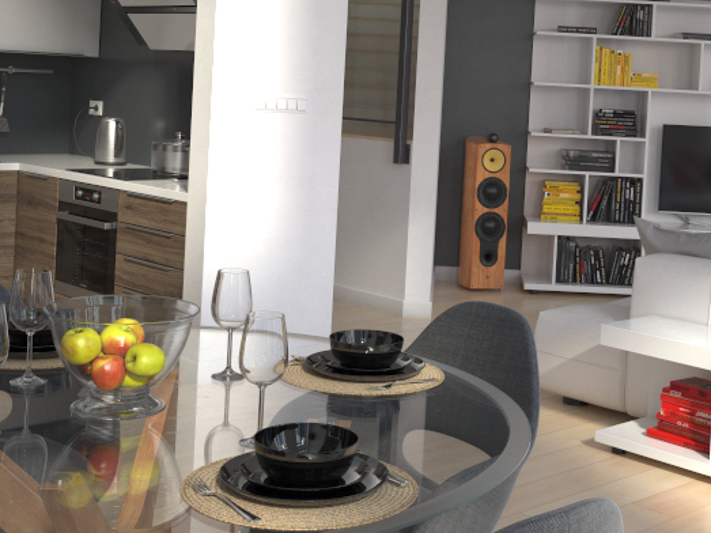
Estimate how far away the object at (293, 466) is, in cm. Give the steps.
Opposite edges: (219, 472), (388, 472)
Actual size ≈ 25.9 cm
Size in the image = 388 − 219 = 169 px
Focal length ≈ 1210 px
Depth = focal length × actual size ÷ size in the image = 1210 × 25.9 ÷ 169 = 185.4 cm
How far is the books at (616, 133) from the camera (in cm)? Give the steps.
Opposite edges: (601, 133), (636, 134)
Actual size ≈ 24.7 cm
Size in the image = √((636 − 601)² + (134 − 133)²) = 35 px
Depth = focal length × actual size ÷ size in the image = 1210 × 24.7 ÷ 35 = 853.9 cm
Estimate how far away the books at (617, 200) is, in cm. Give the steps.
Opposite edges: (619, 177), (615, 222)
Actual size ≈ 32.0 cm
Size in the image = √((619 − 615)² + (222 − 177)²) = 45 px
Depth = focal length × actual size ÷ size in the image = 1210 × 32.0 ÷ 45 = 860.4 cm
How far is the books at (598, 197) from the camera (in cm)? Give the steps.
Opposite edges: (607, 178), (592, 222)
Actual size ≈ 32.2 cm
Size in the image = √((607 − 592)² + (222 − 178)²) = 46 px
Depth = focal length × actual size ÷ size in the image = 1210 × 32.2 ÷ 46 = 847.0 cm
